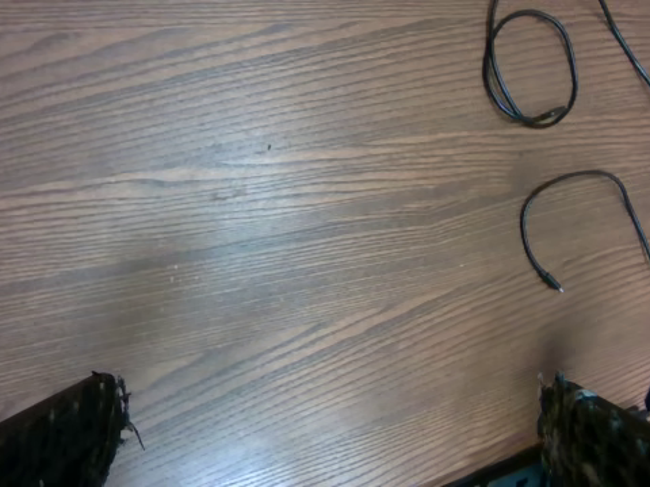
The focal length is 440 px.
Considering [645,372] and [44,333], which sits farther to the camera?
[645,372]

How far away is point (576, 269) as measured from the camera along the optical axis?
0.510 m

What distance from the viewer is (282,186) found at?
41.2 centimetres

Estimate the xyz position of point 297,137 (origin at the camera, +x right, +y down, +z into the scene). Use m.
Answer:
(-0.026, -0.100, 0.415)

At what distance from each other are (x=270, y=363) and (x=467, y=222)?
251mm

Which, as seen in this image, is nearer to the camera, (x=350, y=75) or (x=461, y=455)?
(x=350, y=75)

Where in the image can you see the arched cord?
(584,173)

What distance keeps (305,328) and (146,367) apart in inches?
5.59

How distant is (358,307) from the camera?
0.435m

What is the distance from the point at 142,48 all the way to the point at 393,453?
0.449 meters

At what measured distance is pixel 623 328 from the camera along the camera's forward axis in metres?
0.532

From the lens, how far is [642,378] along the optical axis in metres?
0.543

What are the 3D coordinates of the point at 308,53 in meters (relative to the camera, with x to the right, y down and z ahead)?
(-0.016, -0.181, 0.418)

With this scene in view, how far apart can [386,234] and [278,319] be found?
13.6 centimetres

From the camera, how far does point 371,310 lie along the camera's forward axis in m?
0.438

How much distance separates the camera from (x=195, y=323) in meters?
0.392

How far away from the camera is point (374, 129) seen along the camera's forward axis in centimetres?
43.7

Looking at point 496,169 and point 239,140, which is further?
point 496,169
